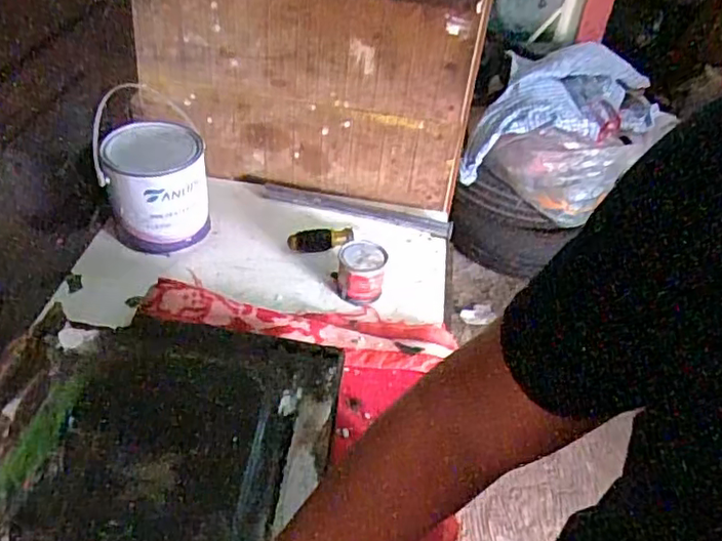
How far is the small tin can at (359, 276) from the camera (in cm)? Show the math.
Opposite edges: (363, 239), (362, 304)
Actual size ≈ 9.9 cm
Size in the image = √((363 - 362)² + (304 - 239)²) = 65 px
Focal length ≈ 630 px
Distance = focal length · actual size / size in the image = 630 · 9.9 / 65 = 96.0 cm
